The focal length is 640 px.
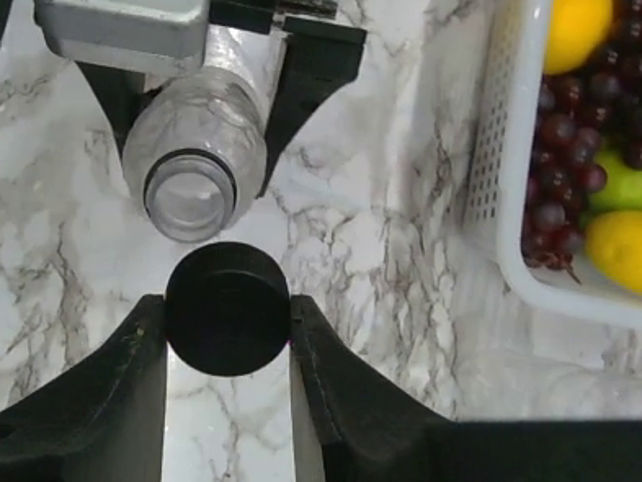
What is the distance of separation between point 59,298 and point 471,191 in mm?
284

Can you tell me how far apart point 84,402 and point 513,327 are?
17.46 inches

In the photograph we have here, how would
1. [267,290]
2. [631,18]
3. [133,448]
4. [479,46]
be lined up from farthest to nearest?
[479,46], [631,18], [267,290], [133,448]

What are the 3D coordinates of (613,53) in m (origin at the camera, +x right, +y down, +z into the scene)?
(0.187, -0.121, 0.428)

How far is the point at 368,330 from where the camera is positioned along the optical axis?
17.71 inches

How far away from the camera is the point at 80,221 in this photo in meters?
0.383

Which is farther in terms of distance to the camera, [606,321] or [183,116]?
[606,321]

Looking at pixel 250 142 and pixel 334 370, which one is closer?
pixel 334 370

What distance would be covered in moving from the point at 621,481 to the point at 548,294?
14.03 inches

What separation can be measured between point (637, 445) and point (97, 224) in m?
0.384

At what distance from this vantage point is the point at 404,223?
46.0 centimetres

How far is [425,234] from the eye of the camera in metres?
0.466

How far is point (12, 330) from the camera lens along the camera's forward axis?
14.53 inches

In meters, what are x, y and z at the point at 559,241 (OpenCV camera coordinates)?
(0.151, 0.000, 0.425)

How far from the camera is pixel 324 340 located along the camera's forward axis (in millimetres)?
113

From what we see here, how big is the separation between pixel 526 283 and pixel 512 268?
1.2cm

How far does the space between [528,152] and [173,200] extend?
9.36 inches

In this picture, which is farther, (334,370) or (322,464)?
(334,370)

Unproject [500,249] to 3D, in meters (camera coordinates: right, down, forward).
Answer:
(0.098, 0.004, 0.365)

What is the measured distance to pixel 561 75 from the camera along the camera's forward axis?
44.9cm

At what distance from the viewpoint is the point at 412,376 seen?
461 millimetres

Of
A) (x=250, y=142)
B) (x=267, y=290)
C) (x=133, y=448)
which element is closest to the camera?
(x=133, y=448)

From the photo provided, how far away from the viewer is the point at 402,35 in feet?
1.510
